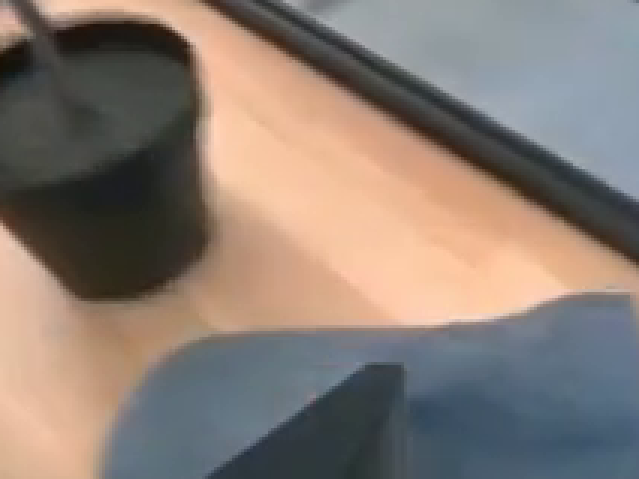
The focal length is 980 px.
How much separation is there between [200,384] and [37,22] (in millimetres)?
175

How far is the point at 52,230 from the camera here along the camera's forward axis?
1.509 feet

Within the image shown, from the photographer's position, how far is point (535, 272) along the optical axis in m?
0.470

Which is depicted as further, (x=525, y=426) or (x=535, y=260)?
(x=535, y=260)

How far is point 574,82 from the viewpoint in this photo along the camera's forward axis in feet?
6.340

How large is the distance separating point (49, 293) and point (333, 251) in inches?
5.59

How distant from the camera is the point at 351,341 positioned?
0.448 meters

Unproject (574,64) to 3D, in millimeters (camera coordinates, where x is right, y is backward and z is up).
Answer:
(528, -1972, 363)

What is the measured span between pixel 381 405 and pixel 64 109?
407 millimetres

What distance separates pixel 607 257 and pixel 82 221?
0.797 feet

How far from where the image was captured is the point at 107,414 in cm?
46.2

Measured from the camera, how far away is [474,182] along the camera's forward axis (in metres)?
0.521

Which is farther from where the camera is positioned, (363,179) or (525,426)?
(363,179)

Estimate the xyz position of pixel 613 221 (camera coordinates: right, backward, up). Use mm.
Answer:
(145, -465, 9)

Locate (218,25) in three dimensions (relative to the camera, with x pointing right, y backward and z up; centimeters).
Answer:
(-6.2, -67.0, 14.1)

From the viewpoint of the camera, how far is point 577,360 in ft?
1.337

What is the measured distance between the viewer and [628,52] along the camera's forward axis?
197.3 cm

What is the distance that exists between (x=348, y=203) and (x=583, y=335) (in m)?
0.160

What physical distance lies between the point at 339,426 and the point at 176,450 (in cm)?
32.4

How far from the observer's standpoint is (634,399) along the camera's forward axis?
39.9 cm
